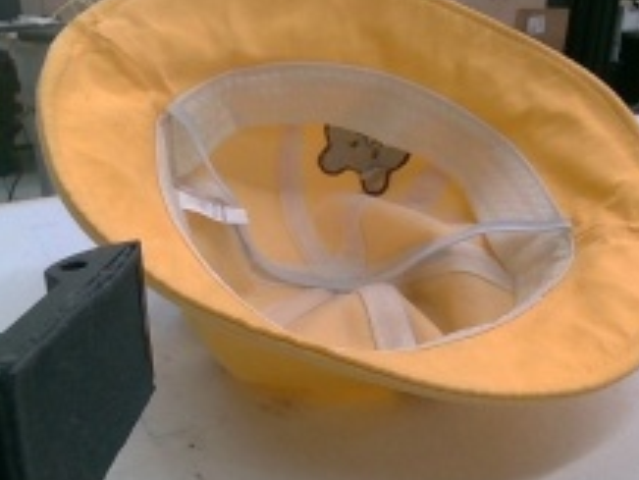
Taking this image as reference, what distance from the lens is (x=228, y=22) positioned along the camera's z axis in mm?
263

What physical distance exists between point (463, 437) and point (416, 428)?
0.015 meters

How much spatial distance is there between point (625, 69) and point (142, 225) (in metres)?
3.940

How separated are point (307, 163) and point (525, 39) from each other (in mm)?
118

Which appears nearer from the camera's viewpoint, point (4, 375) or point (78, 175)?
point (4, 375)

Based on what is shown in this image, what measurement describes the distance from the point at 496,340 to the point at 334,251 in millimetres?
131

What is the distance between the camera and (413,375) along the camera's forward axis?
147mm

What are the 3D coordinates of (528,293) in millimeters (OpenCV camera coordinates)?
(75, 19, 227)

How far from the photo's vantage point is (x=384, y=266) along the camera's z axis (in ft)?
0.930

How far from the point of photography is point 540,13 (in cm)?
243.3

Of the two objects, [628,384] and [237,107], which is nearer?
[628,384]

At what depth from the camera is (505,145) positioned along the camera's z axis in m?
0.277

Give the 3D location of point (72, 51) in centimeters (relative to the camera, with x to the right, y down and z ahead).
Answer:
(-8.0, -6.1, 21.1)

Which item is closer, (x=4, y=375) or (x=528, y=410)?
(x=4, y=375)

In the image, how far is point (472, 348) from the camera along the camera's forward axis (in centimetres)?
18.0

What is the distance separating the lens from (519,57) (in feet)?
0.938

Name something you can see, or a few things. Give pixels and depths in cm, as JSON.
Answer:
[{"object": "hat", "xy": [360, 189], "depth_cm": 32.5}]

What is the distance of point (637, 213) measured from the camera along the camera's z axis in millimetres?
231
